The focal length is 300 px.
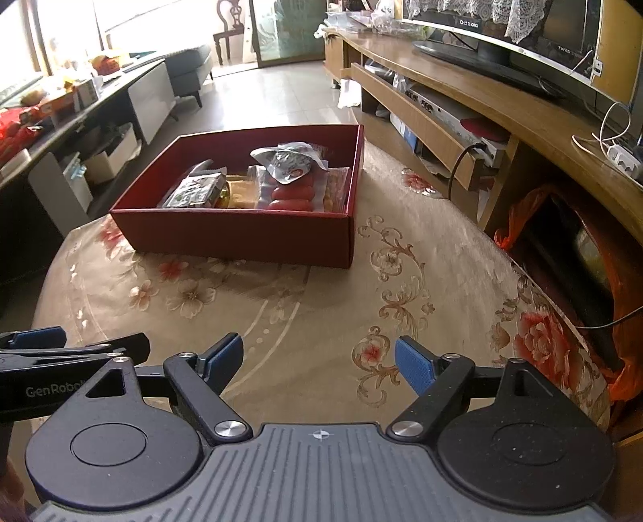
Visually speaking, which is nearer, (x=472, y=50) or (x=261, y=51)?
(x=472, y=50)

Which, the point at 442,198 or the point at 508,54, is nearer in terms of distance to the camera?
the point at 442,198

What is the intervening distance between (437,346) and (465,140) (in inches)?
13.50

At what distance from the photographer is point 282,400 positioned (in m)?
0.219

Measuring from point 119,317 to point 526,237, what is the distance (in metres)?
0.566

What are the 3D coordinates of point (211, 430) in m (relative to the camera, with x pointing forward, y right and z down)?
(0.056, -0.024, 0.035)

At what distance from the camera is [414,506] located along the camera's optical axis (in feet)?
0.116

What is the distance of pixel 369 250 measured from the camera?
1.003ft

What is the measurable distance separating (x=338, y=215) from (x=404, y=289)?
3.75 inches

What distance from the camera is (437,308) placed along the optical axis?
0.258 m

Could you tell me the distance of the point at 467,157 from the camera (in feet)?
1.197

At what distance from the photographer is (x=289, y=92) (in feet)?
4.968

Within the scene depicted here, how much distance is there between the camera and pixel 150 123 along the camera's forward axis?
39.72 inches

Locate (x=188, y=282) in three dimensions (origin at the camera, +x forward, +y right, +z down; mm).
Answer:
(297, -140, 11)

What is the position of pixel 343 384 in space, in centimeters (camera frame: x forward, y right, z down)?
(22.5, 1.7, 8.9)

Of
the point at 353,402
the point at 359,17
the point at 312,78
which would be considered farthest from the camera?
the point at 312,78

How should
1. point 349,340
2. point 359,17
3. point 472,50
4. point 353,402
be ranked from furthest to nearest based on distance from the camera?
point 359,17
point 472,50
point 349,340
point 353,402

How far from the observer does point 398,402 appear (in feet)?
0.694

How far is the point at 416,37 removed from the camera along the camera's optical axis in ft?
2.752

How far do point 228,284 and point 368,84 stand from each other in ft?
2.274

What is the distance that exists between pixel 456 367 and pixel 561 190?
0.406m

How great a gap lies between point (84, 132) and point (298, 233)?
3.165 ft

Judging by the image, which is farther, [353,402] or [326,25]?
[326,25]
